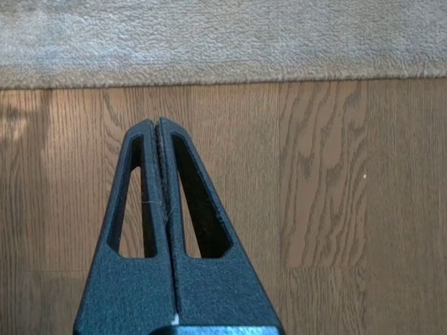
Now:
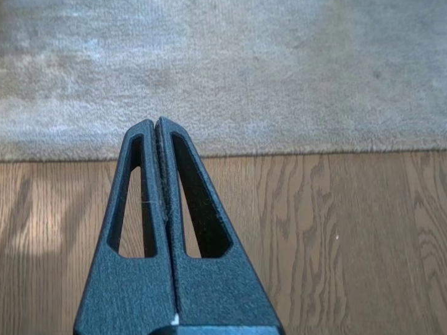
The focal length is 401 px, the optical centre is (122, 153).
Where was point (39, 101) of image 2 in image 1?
[23, 14]
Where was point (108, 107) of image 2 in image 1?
[106, 21]
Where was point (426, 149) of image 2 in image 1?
out of view
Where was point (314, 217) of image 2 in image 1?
[342, 154]
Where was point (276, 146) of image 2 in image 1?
[306, 71]
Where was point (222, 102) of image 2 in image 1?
[246, 15]
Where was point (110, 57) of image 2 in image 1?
out of view
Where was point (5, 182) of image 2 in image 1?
out of view
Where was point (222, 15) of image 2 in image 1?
out of view
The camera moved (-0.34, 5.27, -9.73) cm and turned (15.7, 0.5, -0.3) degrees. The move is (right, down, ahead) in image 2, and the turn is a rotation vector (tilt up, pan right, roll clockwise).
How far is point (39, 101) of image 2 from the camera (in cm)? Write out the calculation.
Match in image 1: (23, 14)
Lens distortion: small
Without the rotation = (23, 14) rotated by (-15.7, -0.5, 0.3) degrees = (25, 128)
Disparity in y = 128 - 101 = 27 px
Pixels from centre = 128 - 153 = -25 px
Depth = (focal length * move down - pixels from centre * move ahead) / disparity = (401 * 5.27 - (-25) * (-9.73)) / 27 = (2113.27 - 243.25) / 27 = 1870.02 / 27 = 69.3 cm
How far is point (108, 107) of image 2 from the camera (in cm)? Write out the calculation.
Match in image 1: (106, 21)
Lens distortion: small
Without the rotation = (106, 21) rotated by (-15.7, -0.5, 0.3) degrees = (104, 135)
Disparity in y = 135 - 107 = 28 px
Pixels from centre = 135 - 153 = -18 px
Depth = (focal length * move down - pixels from centre * move ahead) / disparity = (401 * 5.27 - (-18) * (-9.73)) / 28 = (2113.27 - 175.14) / 28 = 1938.13 / 28 = 69.2 cm
